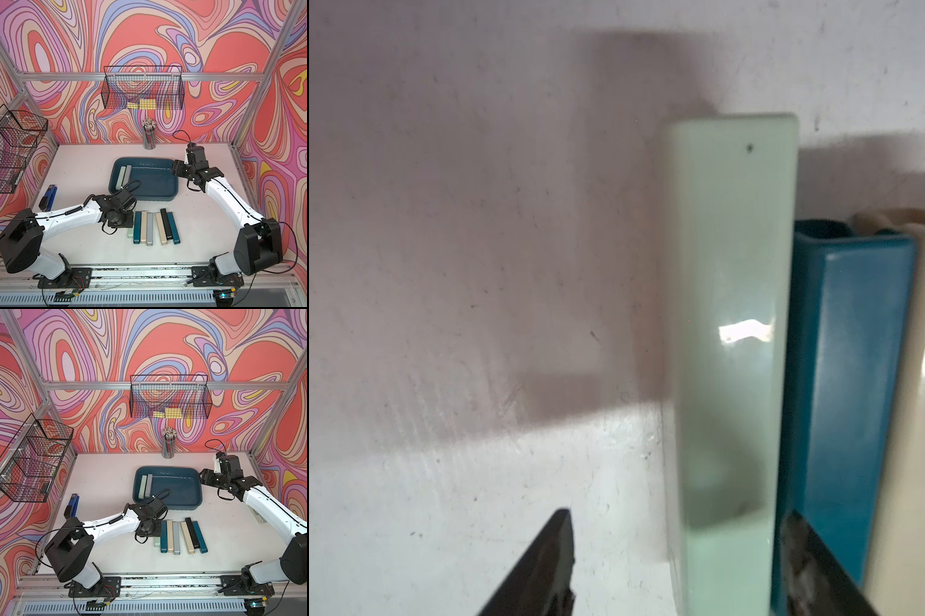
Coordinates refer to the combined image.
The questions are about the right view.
In the camera's picture, would you move the gripper up or down to point at the pale green case @ (724, 356)?

Up, in the image.

What's the left-right separation from the fingertips to the pale green case @ (724, 356)?

Looks like 1.2 cm to the right.

how far is the pale green case @ (724, 356) in front of gripper along the direction its pointing

About 1.3 cm, forward only.

